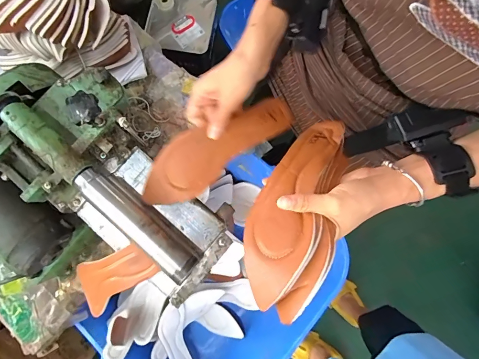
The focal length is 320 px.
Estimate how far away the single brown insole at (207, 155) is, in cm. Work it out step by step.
Opposite edges: (142, 199), (278, 98)
Actual size ≈ 22.3 cm
Apparent size = √((278 - 142)² + (199 - 98)²) = 169 px
Depth = focal length × actual size / apparent size = 320 × 22.3 / 169 = 42.2 cm
